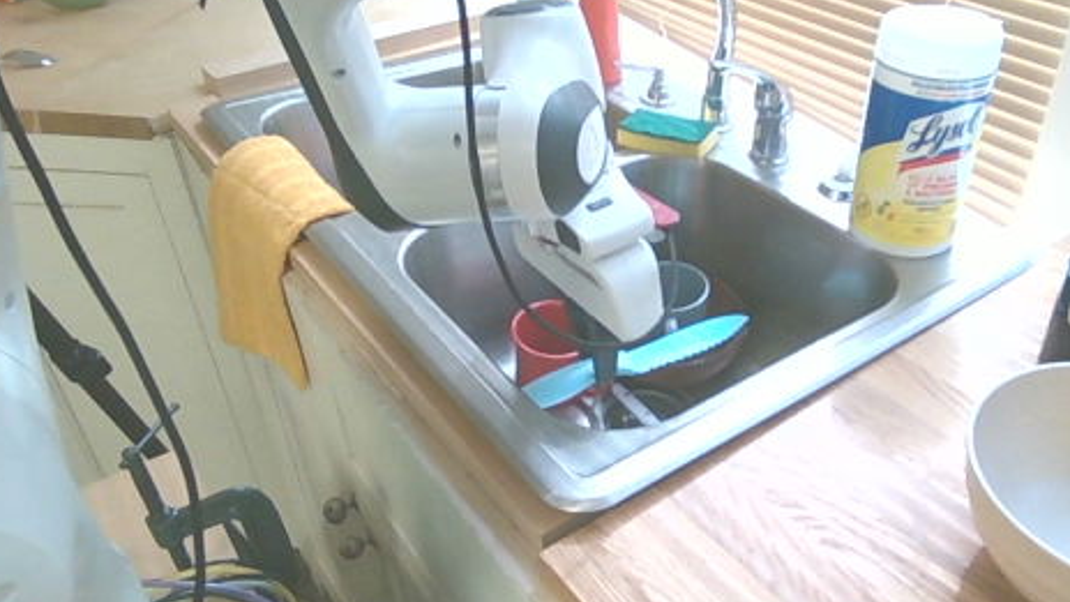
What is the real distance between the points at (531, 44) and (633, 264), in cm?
17.8
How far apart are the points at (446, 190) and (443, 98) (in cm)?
6.1
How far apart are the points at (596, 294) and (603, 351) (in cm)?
9.4
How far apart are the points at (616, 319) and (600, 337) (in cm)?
8.6
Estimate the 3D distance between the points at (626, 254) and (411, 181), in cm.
17.3
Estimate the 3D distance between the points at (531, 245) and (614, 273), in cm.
15.5
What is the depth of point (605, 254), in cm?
68.8
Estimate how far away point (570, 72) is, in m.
0.637
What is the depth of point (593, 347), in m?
0.813
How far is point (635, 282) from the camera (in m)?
0.700
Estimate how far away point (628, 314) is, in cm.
70.6
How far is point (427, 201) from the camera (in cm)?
62.0
